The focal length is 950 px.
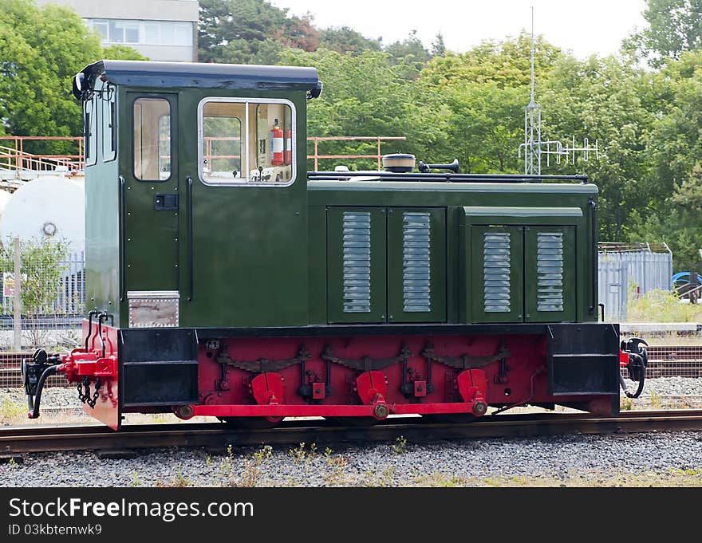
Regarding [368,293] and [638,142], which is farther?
[638,142]

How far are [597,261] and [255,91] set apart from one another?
13.1 ft

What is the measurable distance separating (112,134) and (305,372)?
9.28ft

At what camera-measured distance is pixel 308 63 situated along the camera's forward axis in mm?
43594

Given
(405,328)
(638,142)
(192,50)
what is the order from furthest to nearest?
1. (192,50)
2. (638,142)
3. (405,328)

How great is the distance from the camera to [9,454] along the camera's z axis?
335 inches

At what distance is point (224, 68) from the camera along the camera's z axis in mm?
8398

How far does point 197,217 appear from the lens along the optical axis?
8.30 m

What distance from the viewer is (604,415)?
967 cm

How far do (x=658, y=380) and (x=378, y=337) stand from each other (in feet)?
16.7

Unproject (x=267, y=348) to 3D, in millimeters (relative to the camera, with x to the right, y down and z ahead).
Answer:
(-789, 724, 8945)

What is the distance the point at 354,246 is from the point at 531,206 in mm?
1913

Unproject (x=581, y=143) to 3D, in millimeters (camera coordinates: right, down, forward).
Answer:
(9712, -5420, 39906)

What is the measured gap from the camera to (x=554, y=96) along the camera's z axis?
41.0 metres

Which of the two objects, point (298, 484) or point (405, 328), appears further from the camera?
point (405, 328)

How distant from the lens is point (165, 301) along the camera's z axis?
8305 mm

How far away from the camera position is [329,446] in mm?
8938

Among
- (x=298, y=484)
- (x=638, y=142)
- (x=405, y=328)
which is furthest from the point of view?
(x=638, y=142)

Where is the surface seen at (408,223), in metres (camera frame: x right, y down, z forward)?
(0.56, -0.47, 9.22)

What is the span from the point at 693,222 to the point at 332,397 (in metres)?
32.4

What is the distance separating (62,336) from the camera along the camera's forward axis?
55.2 ft

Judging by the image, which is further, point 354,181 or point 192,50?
point 192,50
